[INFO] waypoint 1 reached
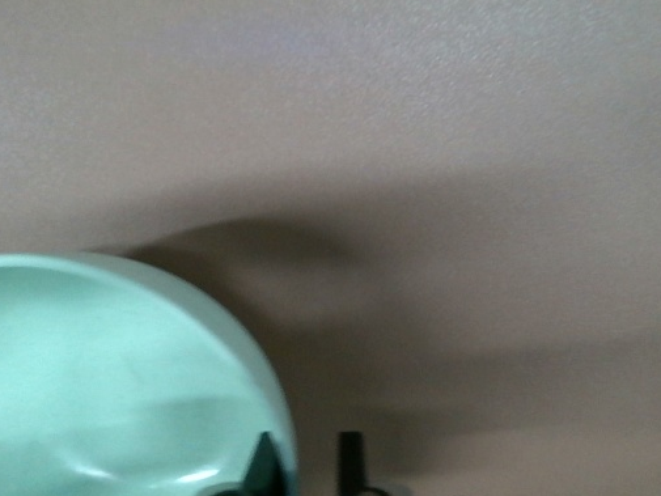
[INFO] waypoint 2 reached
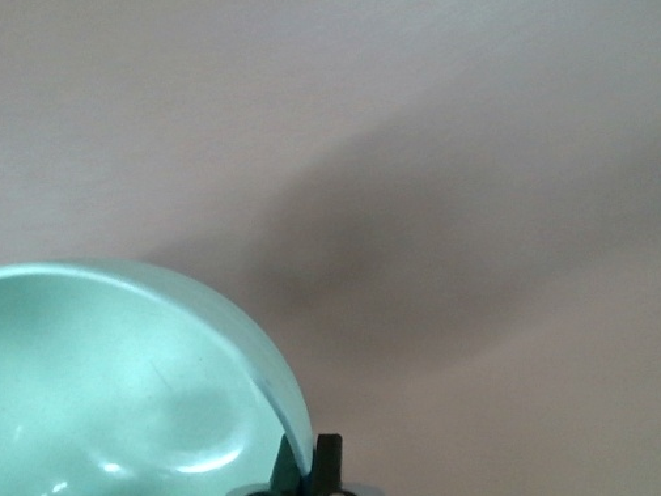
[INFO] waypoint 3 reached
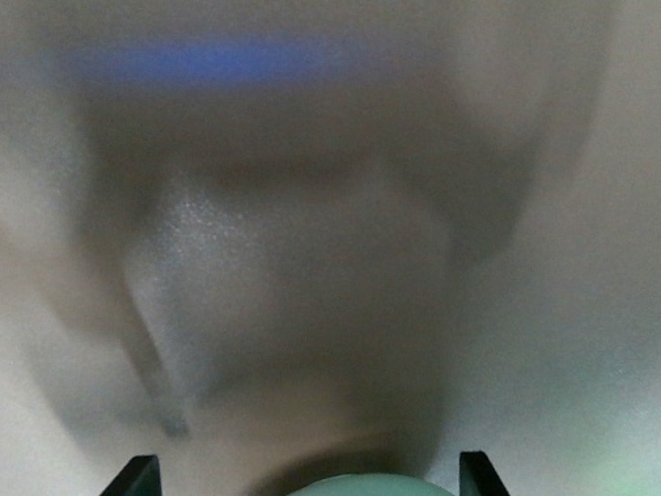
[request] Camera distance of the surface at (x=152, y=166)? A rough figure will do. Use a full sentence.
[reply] The range from the camera to the surface at (x=152, y=166) is 114 millimeters.
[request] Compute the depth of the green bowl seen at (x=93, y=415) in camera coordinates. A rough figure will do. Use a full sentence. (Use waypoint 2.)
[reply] Along the camera's viewing axis, the green bowl seen at (x=93, y=415) is 196 millimeters out.
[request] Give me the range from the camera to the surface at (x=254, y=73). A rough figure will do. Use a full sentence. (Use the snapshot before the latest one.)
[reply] The surface at (x=254, y=73) appears at a camera distance of 248 millimeters.
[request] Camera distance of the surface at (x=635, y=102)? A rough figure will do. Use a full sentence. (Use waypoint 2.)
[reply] In camera coordinates, the surface at (x=635, y=102) has a depth of 238 millimeters.
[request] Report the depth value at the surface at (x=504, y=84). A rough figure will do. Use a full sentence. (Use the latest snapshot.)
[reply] The distance between the lens and the surface at (x=504, y=84) is 118 millimeters.
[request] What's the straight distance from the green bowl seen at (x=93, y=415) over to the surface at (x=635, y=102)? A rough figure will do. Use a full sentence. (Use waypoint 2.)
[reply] Going straight from the green bowl seen at (x=93, y=415) to the surface at (x=635, y=102) covers 276 millimeters.
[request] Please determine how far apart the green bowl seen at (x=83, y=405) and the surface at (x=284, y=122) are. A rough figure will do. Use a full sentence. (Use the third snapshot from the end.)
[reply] A straight line from the green bowl seen at (x=83, y=405) to the surface at (x=284, y=122) would be 129 millimeters long.
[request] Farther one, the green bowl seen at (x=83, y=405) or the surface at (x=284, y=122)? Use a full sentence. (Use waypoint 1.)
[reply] Comparing the surface at (x=284, y=122) and the green bowl seen at (x=83, y=405), the more distant object is the green bowl seen at (x=83, y=405).
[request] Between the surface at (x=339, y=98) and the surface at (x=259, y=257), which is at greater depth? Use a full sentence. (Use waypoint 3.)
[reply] From the camera's viewpoint, the farther of the surface at (x=339, y=98) and the surface at (x=259, y=257) is the surface at (x=259, y=257).
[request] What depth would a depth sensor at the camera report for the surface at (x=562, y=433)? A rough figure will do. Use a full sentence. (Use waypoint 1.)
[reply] In camera coordinates, the surface at (x=562, y=433) has a depth of 182 millimeters.
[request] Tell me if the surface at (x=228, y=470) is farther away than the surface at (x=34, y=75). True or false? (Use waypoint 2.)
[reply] false
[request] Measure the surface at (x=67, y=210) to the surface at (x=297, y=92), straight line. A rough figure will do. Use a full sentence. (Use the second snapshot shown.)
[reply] The surface at (x=67, y=210) and the surface at (x=297, y=92) are 139 millimeters apart.
